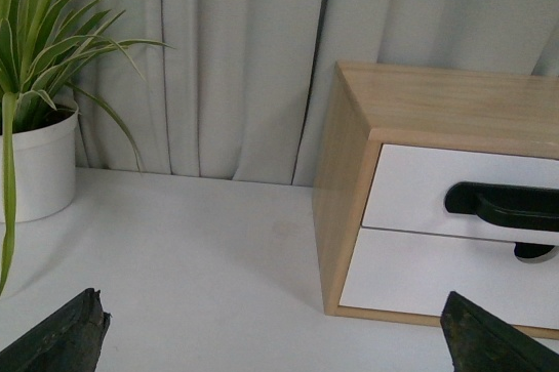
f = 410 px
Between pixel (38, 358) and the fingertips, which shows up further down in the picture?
Pixel (38, 358)

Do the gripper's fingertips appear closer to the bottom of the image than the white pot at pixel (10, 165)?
Yes

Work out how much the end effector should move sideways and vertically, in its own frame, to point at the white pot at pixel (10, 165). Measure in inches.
9.2 inches to the left / 3.3 inches down

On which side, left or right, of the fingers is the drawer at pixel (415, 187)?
Right

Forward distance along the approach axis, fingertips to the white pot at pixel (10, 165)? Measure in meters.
0.316 meters

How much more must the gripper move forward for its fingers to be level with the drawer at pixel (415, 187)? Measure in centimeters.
23.5 centimeters

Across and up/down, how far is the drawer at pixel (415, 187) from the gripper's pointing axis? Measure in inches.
5.8 inches to the right / 2.8 inches down

